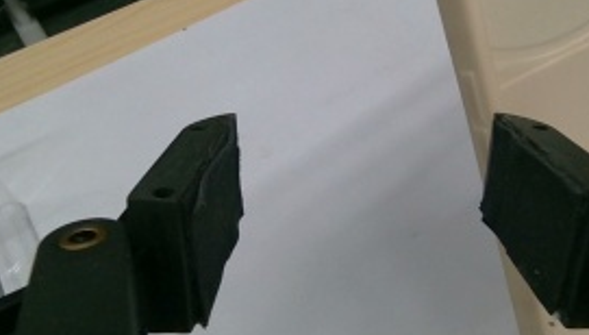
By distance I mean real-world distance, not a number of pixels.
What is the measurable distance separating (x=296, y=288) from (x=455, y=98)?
6.19 inches

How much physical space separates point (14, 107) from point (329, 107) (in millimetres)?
232

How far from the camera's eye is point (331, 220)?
244mm

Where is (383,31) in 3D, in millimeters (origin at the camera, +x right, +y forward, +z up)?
(66, 340, 100)

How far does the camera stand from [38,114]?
1.044 feet

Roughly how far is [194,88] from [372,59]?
122 mm

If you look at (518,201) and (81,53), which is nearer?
(518,201)

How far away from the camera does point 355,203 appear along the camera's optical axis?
0.820 ft

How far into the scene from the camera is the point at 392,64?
12.49 inches

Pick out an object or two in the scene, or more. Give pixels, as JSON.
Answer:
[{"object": "case", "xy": [546, 9]}]

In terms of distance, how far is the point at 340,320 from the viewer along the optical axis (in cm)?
21.2

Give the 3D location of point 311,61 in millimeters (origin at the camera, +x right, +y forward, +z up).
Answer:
(13, 326, 73)

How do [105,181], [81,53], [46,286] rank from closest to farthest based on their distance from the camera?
[46,286] → [105,181] → [81,53]

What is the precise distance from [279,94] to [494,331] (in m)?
0.187

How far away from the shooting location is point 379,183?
256 millimetres

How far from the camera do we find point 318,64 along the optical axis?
1.060 feet

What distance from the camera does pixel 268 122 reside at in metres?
0.293
